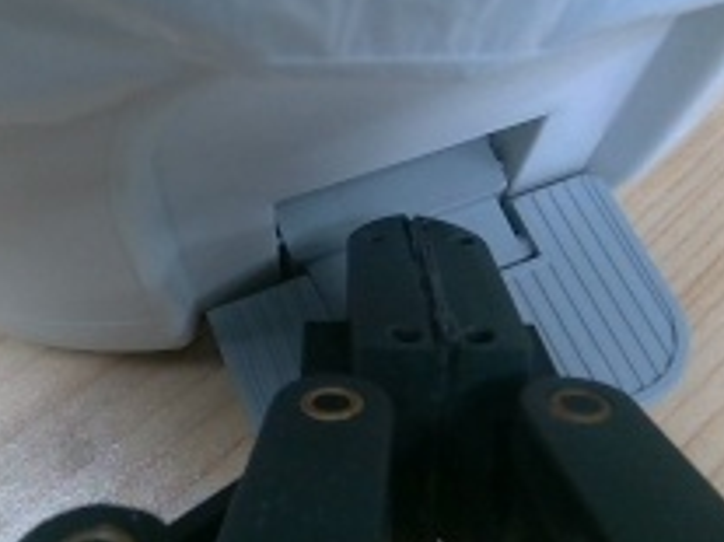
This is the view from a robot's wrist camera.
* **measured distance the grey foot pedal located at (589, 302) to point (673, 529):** 4.5 cm
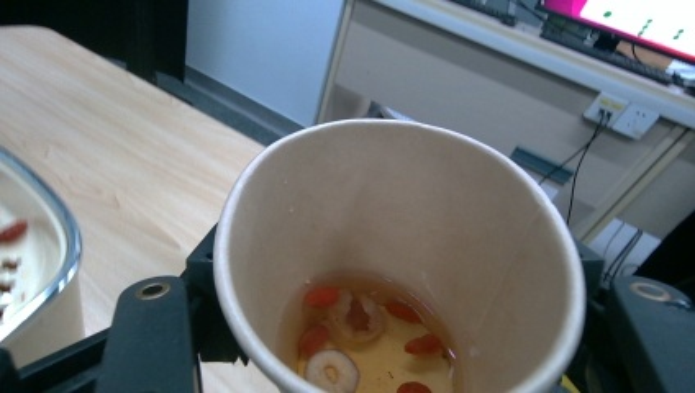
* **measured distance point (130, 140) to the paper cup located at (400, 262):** 38.0 cm
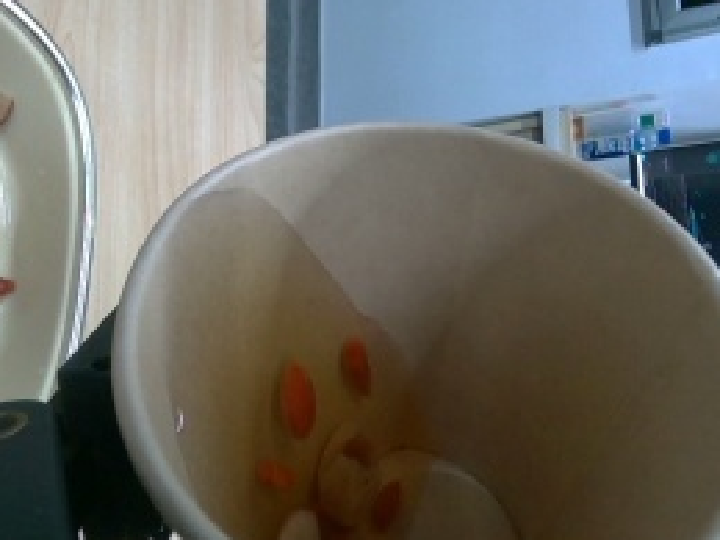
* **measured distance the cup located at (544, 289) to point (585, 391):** 1.8 cm
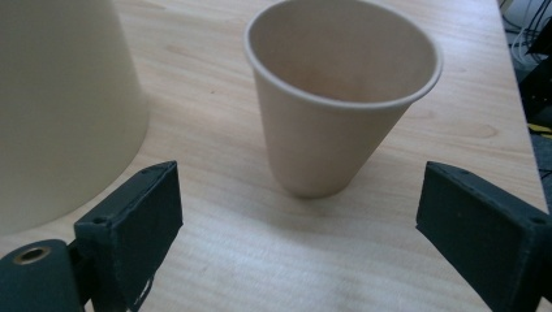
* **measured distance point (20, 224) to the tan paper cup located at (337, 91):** 17.8 cm
